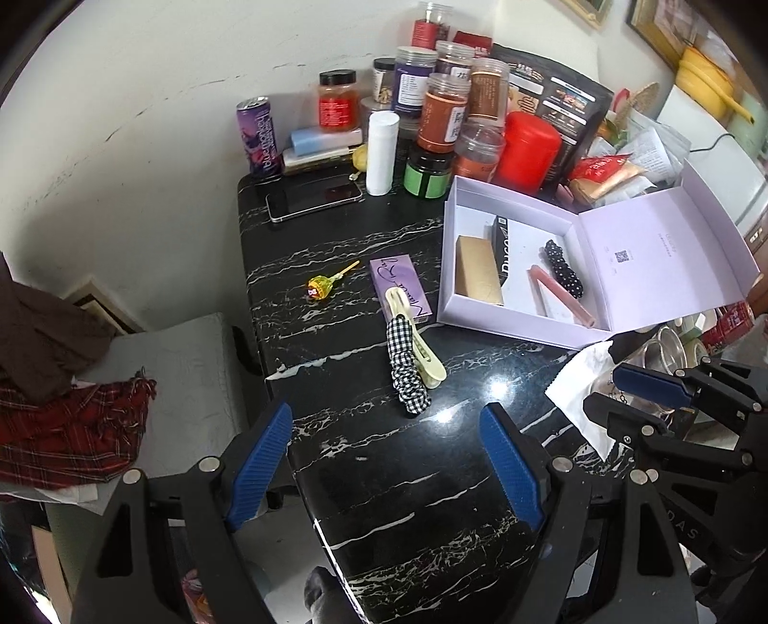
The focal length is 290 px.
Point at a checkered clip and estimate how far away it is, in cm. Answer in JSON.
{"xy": [409, 386], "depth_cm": 27.0}
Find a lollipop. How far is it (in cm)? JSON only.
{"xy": [318, 289], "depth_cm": 31.8}
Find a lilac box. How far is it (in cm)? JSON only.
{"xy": [390, 271], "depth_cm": 34.5}
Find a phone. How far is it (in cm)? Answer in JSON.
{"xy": [307, 198], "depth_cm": 41.3}
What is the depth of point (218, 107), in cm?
32.2
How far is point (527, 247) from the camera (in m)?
0.405
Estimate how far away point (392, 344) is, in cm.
28.4
